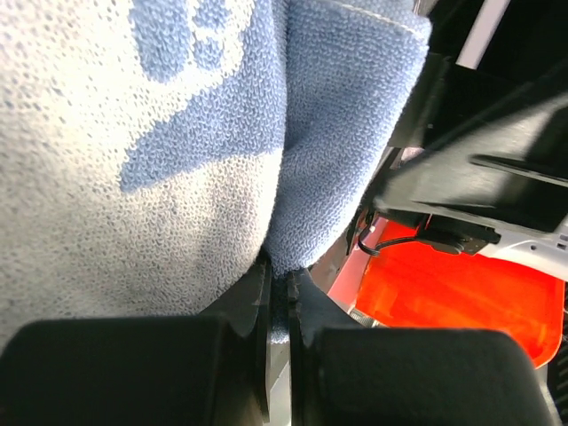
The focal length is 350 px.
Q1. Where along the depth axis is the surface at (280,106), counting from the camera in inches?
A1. ~4.5 inches

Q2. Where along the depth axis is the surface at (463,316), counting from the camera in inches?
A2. ~26.8 inches

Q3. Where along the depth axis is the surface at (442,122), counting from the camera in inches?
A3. ~7.8 inches

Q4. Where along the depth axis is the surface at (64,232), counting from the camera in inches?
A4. ~3.2 inches

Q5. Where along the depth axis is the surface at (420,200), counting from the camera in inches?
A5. ~5.4 inches

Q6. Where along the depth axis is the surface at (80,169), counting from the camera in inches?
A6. ~3.1 inches

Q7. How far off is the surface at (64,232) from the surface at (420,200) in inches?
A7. ~4.7 inches

